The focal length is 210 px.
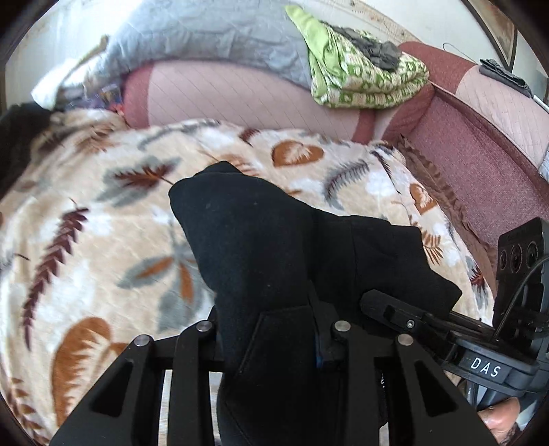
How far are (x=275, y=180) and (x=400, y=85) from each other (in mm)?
540

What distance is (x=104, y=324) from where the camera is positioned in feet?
0.485

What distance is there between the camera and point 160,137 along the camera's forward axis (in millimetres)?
384

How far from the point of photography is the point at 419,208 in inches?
17.08

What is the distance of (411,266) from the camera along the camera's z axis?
0.440ft

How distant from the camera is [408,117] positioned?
57.6 centimetres

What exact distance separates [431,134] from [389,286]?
0.758 metres

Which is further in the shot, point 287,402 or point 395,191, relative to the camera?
point 395,191

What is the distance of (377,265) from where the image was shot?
0.440 ft

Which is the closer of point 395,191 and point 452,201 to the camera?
point 395,191

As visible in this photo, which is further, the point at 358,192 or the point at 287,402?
the point at 358,192

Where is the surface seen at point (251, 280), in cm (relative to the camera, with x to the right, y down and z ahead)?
(-0.9, 2.1, 8.6)

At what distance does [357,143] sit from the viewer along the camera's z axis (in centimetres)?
61.6

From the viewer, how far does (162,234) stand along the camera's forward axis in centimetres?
23.7

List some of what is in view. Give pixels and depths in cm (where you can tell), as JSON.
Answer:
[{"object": "folded green cloth", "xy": [363, 82], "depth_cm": 39.7}, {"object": "grey quilt", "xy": [213, 37]}, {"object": "soft blanket", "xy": [102, 247], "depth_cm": 19.9}]

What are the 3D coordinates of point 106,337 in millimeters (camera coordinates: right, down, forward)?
(-165, 106, 140)

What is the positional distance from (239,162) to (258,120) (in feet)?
0.768

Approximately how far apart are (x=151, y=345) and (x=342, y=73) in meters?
0.574
